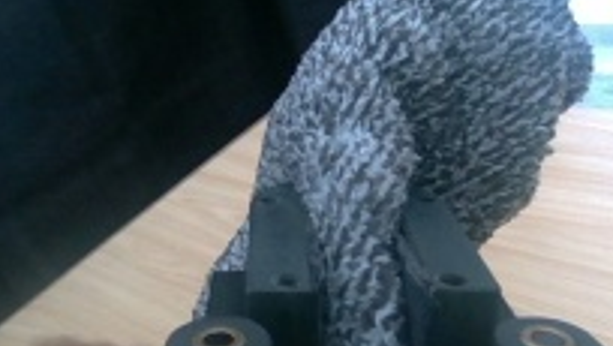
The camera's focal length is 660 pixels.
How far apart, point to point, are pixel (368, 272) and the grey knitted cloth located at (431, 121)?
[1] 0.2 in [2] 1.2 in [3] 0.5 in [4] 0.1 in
2
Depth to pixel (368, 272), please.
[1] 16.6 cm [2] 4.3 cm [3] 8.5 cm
3
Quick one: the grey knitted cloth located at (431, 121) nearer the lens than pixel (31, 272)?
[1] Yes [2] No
1
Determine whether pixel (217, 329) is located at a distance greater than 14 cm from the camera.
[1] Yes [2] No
2
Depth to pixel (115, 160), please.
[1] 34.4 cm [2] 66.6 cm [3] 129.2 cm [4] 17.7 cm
3
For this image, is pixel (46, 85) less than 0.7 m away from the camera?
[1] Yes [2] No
2
